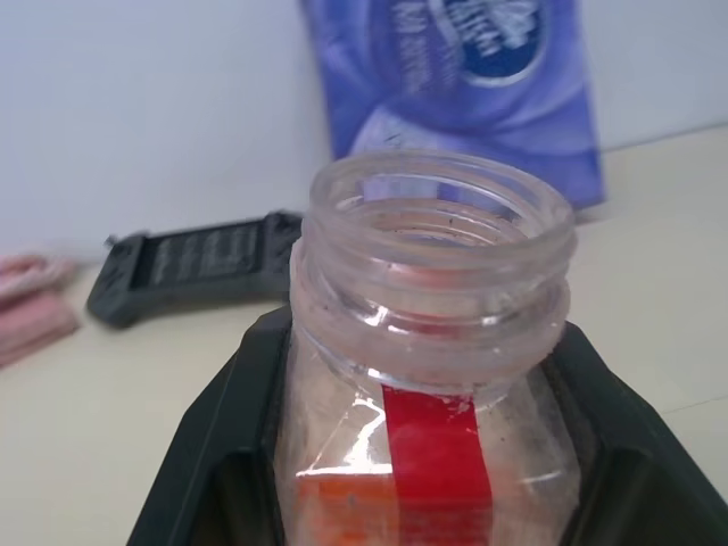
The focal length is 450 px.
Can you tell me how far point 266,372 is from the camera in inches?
2.66

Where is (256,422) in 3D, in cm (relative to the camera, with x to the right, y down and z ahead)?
(-1.5, 2.0, 6.1)

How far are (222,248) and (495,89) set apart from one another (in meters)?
0.283

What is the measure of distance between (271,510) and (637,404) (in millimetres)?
56

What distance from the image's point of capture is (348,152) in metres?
0.392

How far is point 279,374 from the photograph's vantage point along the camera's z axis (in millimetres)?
68

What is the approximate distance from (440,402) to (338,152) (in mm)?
352

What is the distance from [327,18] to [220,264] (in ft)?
0.766

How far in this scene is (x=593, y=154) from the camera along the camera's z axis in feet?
1.321

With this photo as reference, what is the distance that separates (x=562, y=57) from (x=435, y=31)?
116 mm

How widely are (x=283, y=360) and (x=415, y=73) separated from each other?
14.86 inches

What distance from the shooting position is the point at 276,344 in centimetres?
7.3

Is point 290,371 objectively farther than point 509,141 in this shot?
No

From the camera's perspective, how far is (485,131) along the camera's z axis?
39.7 centimetres

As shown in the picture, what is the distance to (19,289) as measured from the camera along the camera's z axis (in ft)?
1.433

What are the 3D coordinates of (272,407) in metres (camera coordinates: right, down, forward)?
(-0.014, 0.019, 0.064)

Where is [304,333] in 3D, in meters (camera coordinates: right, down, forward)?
(-0.010, 0.009, 0.071)

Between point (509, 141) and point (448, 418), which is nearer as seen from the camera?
point (448, 418)

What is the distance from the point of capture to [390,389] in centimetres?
6.6

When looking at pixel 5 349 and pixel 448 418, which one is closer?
pixel 448 418

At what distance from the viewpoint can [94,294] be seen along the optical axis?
1.304 ft
